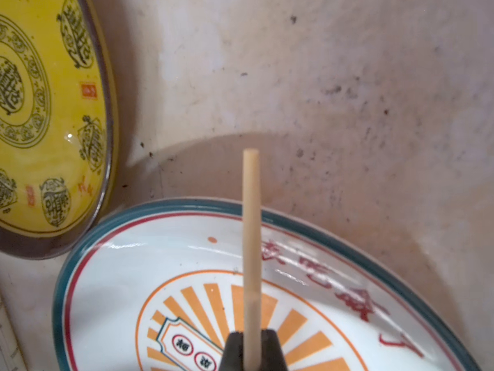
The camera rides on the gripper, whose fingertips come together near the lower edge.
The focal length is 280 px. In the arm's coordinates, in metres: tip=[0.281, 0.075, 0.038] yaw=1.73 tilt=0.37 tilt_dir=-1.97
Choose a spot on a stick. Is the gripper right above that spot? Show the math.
Stick: at (251, 321)
Where the gripper would land: (271, 306)
Offset right in the picture: about 0.002 m
Offset up in the picture: about 0.020 m (measured in the arm's xy plane; from this camera angle, the point appears below the landing spot)
Picture right, in the arm's axes = (cos(yaw), sin(yaw)) = (cos(1.73), sin(1.73)) = (-0.159, 0.987)
Picture up, in the arm's axes = (-sin(yaw), cos(yaw)) = (-0.987, -0.159)
Move = offset right * picture right + offset up * picture up = 0.002 * (-0.159, 0.987) + 0.020 * (-0.987, -0.159) = (-0.020, -0.001) m
Target = tip + move = (0.281, 0.075) + (-0.020, -0.001) = (0.261, 0.074) m
Distance to move = sqrt((-0.020)^2 + (-0.001)^2) = 0.02002 m
Lined up (within 0.02 m)? 0.02002 >= 0.02, so no
